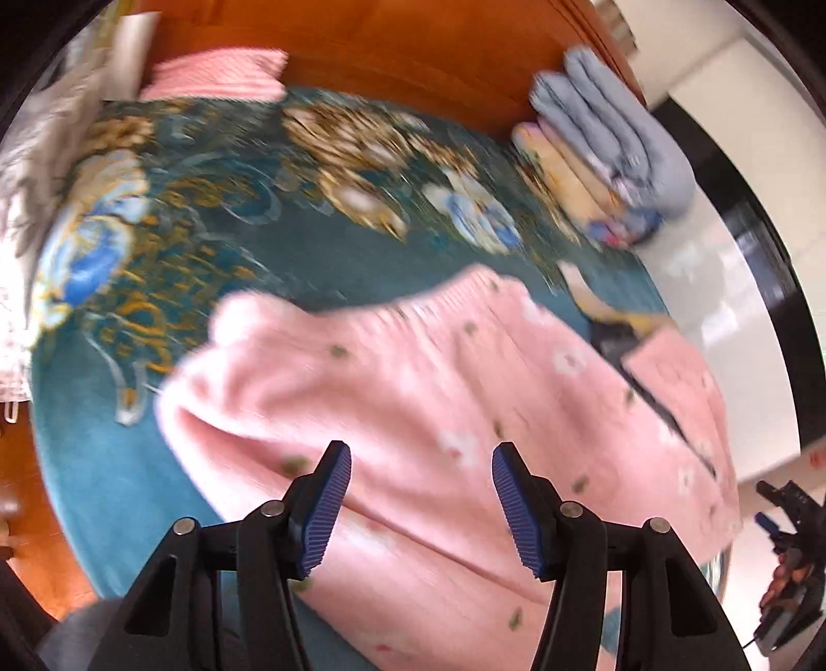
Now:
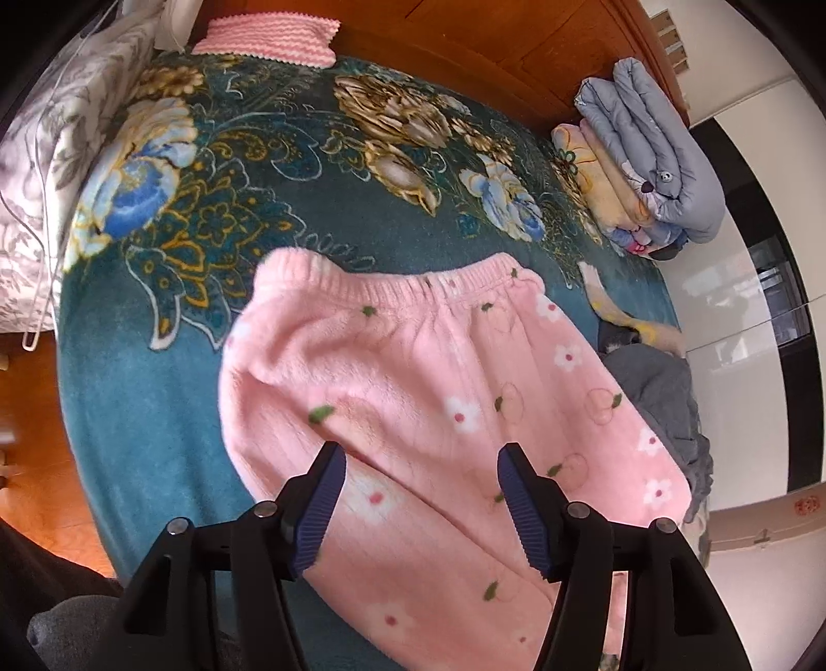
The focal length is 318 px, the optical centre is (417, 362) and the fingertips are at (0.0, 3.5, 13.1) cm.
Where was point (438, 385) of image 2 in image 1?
[426, 421]
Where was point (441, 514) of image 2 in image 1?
[449, 556]
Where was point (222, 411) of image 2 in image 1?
[200, 481]
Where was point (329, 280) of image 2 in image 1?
[290, 326]
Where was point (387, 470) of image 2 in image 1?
[380, 517]
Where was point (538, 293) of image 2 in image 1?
[525, 302]
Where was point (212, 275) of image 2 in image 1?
[172, 337]
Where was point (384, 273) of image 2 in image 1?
[352, 308]
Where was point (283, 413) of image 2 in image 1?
[255, 474]
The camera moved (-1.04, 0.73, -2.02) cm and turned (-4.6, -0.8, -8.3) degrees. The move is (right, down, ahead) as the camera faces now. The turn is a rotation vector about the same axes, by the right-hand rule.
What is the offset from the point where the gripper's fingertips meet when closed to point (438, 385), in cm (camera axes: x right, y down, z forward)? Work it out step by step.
In image 1: (426, 421)
Lens distortion: too large to triangulate
Depth ≈ 25.0 cm
Right of the camera = (x - centre x) × depth / focal length = (438 - 417) × 25.0 / 318 = 1.7 cm
Down from the camera = (y - centre y) × depth / focal length = (385 - 362) × 25.0 / 318 = 1.8 cm
From the fingertips = (right, down, depth) - fingertips = (1.7, 1.8, 25.0) - (0.0, 3.5, 13.1) = (1.7, -1.7, 11.9) cm
Would the fingertips close on that exact spot? no
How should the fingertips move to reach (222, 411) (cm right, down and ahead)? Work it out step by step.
In image 1: (200, 481)
Lens distortion: too large to triangulate
Depth ≈ 14.5 cm
Right of the camera ≈ -10.4 cm
Down from the camera ≈ 2.6 cm
From the fingertips = (right, down, depth) - fingertips = (-10.4, 2.6, 14.5) - (0.0, 3.5, 13.1) = (-10.4, -0.9, 1.4) cm
Would the fingertips close on that exact spot? no
